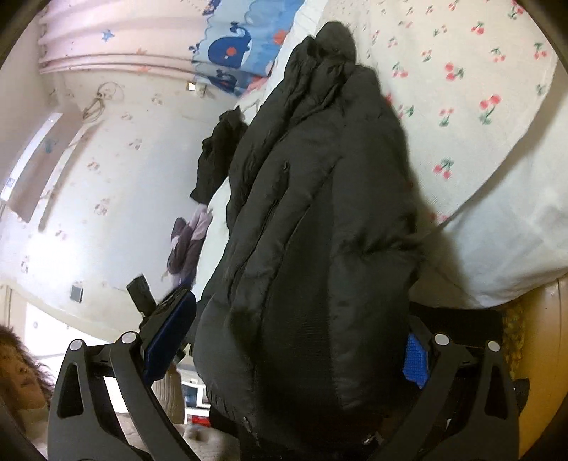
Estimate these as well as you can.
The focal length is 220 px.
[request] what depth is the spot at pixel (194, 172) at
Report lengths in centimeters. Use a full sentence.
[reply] The spot at pixel (194, 172) lies at roughly 134.1 centimeters from the camera.
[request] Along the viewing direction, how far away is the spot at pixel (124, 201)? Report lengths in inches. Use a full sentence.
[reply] The camera sees the spot at pixel (124, 201) at a depth of 43.2 inches.
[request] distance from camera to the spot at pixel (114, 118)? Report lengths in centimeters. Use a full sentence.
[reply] The spot at pixel (114, 118) has a depth from the camera of 119.1 centimeters.
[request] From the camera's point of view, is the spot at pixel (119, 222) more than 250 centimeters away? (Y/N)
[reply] N.
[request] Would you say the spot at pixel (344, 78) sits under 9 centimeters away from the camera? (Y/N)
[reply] N.
